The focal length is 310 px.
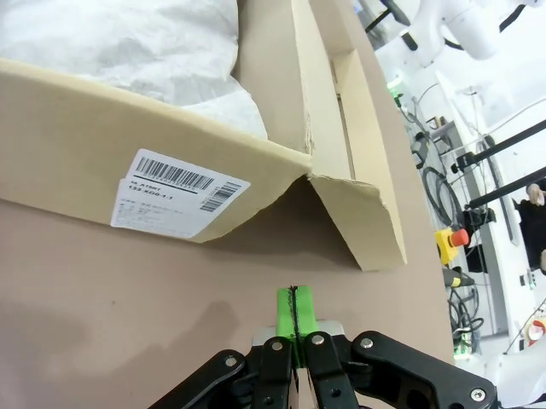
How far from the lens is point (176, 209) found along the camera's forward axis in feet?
0.492

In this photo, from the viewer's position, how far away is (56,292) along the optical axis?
5.67 inches

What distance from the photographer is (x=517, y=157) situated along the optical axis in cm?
202.2

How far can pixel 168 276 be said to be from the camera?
191mm

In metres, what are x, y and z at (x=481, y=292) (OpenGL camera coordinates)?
(0.856, -0.343, -1.047)

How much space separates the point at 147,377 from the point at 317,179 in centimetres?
15.1

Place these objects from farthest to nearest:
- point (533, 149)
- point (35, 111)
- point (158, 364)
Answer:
point (533, 149), point (158, 364), point (35, 111)

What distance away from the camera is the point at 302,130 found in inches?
5.28

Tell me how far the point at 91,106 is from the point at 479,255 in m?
1.374

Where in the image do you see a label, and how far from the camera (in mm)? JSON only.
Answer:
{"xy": [178, 193], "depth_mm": 136}

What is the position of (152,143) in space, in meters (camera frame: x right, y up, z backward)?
(-0.043, 0.024, -0.103)

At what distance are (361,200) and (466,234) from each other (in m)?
0.637

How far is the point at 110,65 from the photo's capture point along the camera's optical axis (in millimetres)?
125

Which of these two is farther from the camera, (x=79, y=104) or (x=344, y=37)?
(x=344, y=37)

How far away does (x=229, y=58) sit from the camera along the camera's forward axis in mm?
204

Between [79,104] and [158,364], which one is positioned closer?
[79,104]

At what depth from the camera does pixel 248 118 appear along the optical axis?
0.491 feet

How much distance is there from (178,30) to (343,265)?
0.244m
